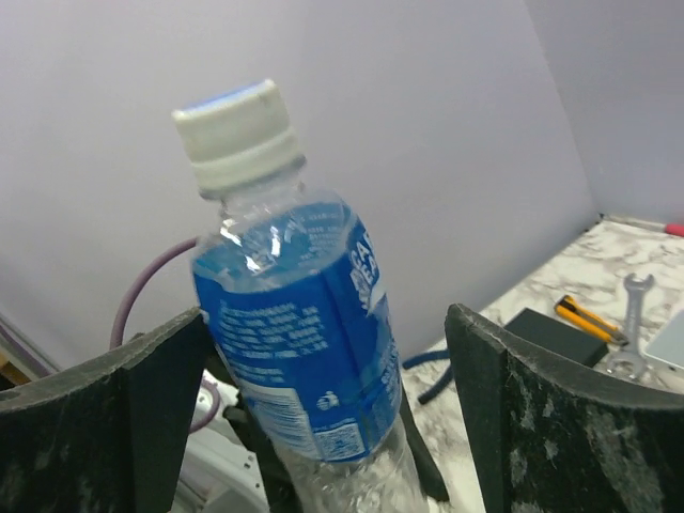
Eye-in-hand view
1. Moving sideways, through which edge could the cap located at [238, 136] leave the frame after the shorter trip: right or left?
left
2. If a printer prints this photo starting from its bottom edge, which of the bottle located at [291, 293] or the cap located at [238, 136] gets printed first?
the bottle
